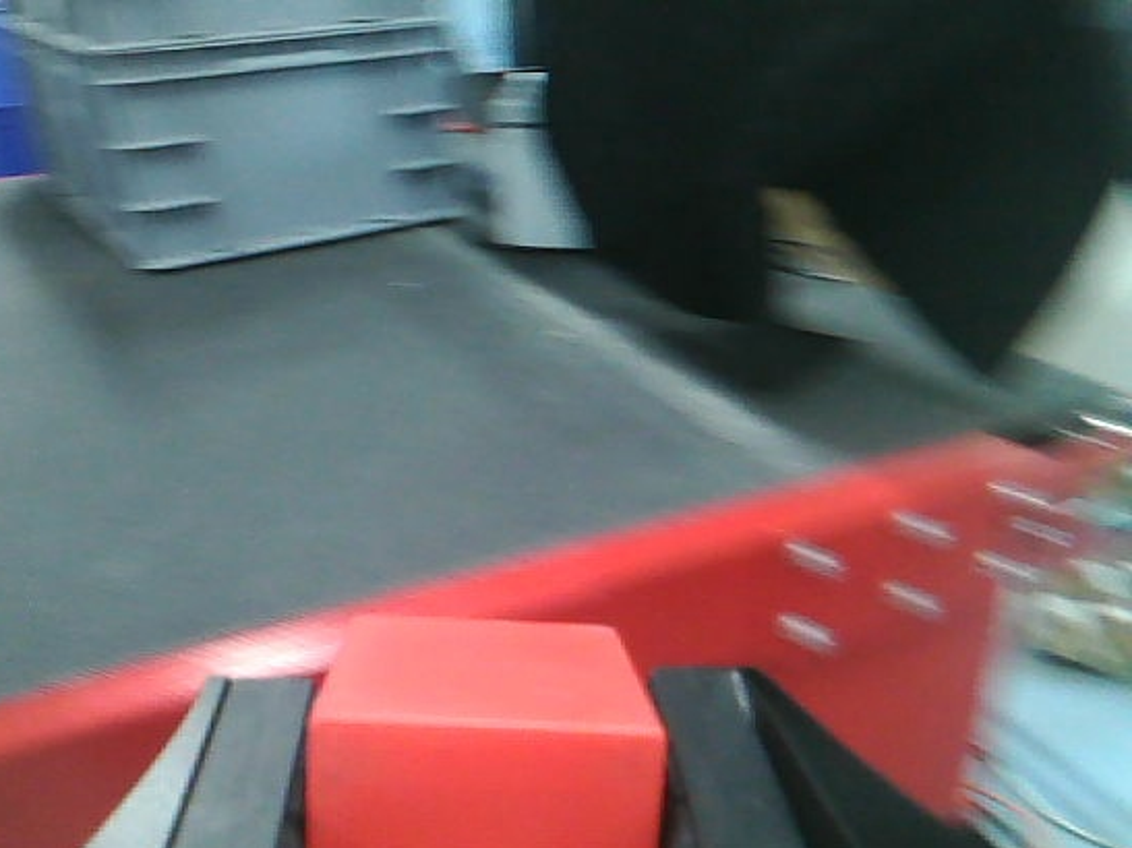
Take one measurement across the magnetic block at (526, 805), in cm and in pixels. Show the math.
Real size: about 3.3 cm
Opposite edges: (307, 805), (661, 805)
Apparent size = 661 - 307 = 354 px
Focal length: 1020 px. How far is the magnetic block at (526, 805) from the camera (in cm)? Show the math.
Depth = focal length * real size / apparent size = 1020 * 3.3 / 354 = 9.5 cm
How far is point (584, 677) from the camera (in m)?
0.105
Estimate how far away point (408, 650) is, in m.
0.108
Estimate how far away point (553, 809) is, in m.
0.095
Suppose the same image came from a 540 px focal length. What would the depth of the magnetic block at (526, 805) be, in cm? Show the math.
Depth = focal length * real size / apparent size = 540 * 3.3 / 354 = 5.0 cm
